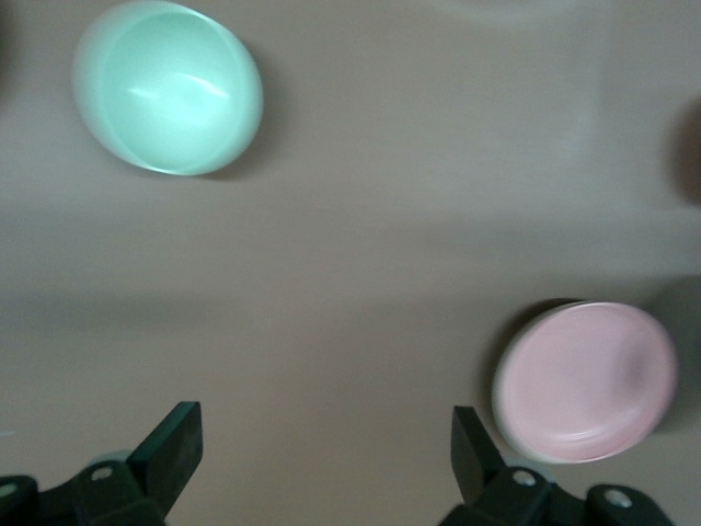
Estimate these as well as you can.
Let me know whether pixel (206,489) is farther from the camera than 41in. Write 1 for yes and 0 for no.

0

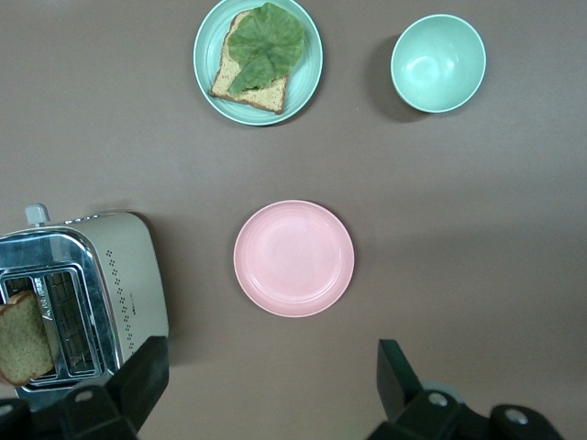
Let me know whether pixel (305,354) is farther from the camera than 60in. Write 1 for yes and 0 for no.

0

